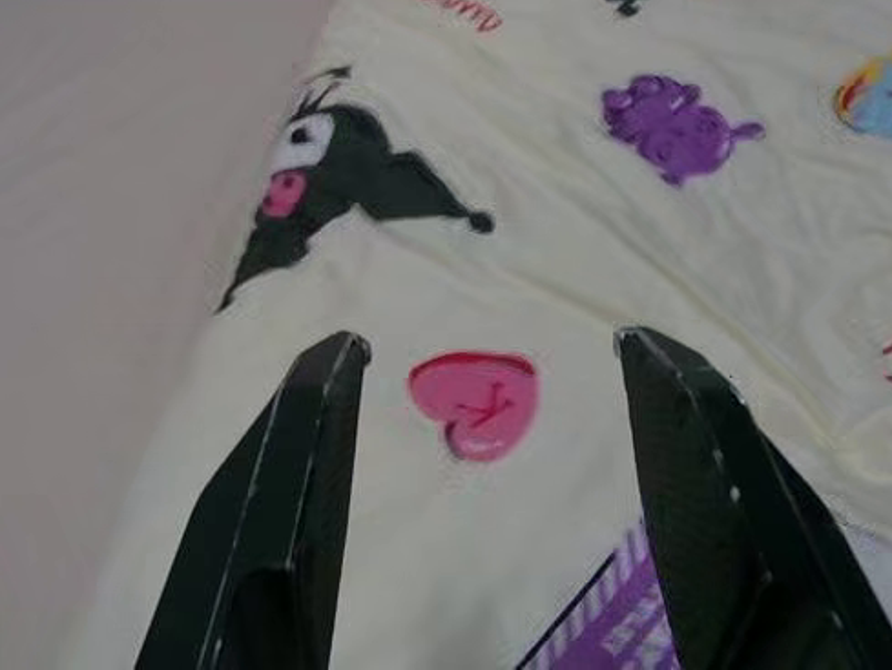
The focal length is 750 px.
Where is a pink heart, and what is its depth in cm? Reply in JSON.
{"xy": [473, 402], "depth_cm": 38.7}
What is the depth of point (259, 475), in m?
0.077
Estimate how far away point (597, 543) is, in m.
0.331
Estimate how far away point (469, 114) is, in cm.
56.4
